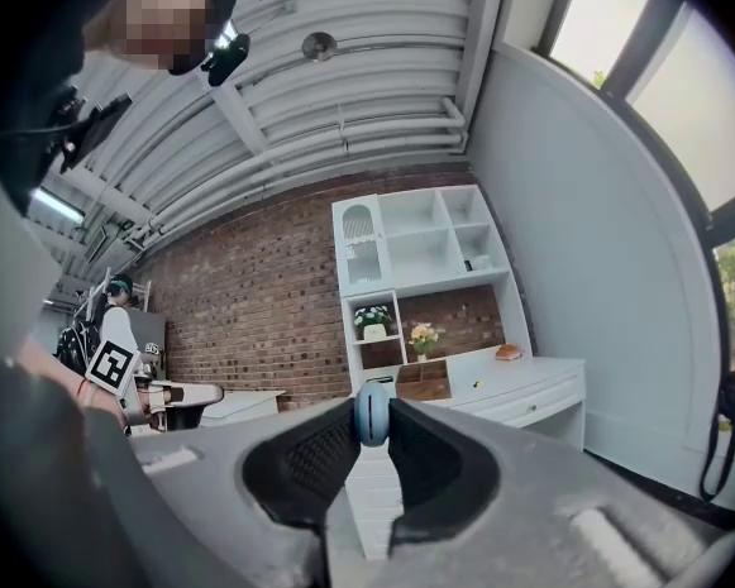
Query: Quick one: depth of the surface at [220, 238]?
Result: roughly 6 feet
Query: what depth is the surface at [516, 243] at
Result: roughly 4 feet
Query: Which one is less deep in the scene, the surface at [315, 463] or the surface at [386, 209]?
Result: the surface at [315, 463]
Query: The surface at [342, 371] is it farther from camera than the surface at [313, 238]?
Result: no
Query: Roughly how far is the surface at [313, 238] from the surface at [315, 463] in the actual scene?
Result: roughly 5 feet
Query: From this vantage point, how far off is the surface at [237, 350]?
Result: roughly 4 feet
